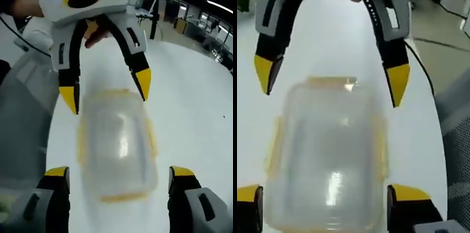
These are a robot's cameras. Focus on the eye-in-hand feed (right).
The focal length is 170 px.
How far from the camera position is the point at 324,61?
0.331 metres

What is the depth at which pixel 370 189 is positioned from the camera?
0.677ft

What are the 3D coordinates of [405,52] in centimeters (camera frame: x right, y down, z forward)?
(4.3, -5.0, 12.6)

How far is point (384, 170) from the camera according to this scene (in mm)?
222

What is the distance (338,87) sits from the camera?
0.295 meters

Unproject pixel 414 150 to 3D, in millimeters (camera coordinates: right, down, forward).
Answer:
(92, 50, 240)

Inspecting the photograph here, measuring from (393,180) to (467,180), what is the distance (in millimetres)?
137

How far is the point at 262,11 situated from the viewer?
112 millimetres

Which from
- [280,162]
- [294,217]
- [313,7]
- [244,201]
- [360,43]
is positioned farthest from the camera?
[313,7]

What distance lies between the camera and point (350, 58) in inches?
13.39

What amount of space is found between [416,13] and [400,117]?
2.889 m

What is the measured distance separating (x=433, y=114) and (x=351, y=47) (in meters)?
0.225

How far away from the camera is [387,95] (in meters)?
0.292

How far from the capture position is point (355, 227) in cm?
17.8

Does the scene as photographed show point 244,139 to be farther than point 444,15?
No

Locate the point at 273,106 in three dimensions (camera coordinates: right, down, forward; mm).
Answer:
(-133, -15, 264)

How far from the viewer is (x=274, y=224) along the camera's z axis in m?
0.168

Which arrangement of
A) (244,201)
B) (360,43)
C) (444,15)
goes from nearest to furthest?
(244,201) → (360,43) → (444,15)

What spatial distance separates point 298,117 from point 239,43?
0.332 metres

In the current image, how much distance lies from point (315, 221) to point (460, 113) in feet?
0.923

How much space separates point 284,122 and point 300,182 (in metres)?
0.099
